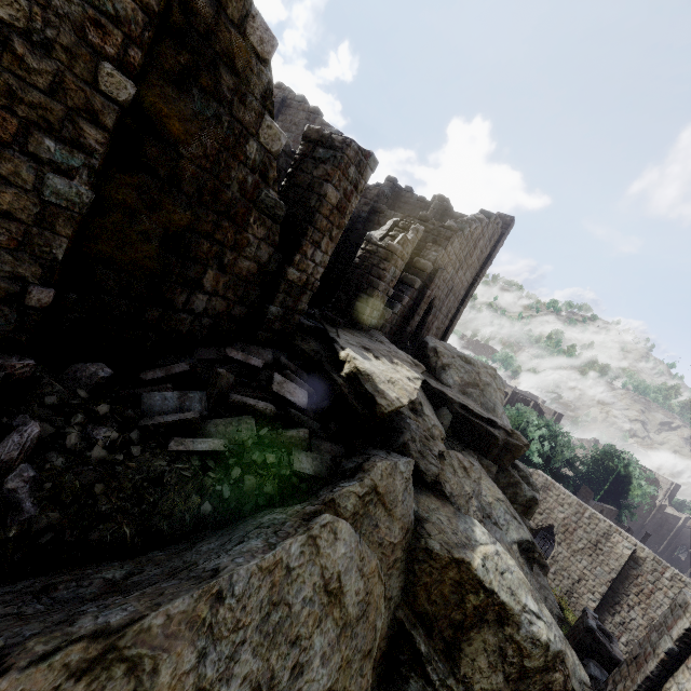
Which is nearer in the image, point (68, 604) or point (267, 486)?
point (68, 604)

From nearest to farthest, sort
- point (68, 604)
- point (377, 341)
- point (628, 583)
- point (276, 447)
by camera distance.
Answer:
1. point (68, 604)
2. point (276, 447)
3. point (377, 341)
4. point (628, 583)

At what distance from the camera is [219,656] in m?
2.82

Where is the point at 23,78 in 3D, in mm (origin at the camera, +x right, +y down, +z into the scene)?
(-3106, -2576, 3330)

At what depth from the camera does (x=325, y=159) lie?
301 inches

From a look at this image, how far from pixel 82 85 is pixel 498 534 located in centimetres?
1124

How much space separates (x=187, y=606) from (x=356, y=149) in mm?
8252

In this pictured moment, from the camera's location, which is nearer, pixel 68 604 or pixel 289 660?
pixel 68 604

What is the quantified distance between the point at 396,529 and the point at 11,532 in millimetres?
5420

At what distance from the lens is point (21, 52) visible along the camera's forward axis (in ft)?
10.6

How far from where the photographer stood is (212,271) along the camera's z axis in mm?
6562

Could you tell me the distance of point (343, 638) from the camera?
4.08 m

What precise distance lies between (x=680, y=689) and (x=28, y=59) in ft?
52.9

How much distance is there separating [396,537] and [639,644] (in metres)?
9.53

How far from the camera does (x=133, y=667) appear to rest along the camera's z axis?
2.39 meters

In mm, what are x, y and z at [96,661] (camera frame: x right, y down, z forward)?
(-1657, 2103, 2301)

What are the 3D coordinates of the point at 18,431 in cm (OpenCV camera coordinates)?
(-341, 90, 361)

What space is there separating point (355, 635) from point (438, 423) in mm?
8813

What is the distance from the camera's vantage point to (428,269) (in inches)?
630

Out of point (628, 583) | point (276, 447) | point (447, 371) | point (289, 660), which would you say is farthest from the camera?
point (628, 583)

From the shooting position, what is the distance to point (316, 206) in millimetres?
7641

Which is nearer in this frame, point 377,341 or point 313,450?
point 313,450

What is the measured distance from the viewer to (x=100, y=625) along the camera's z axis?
238 centimetres
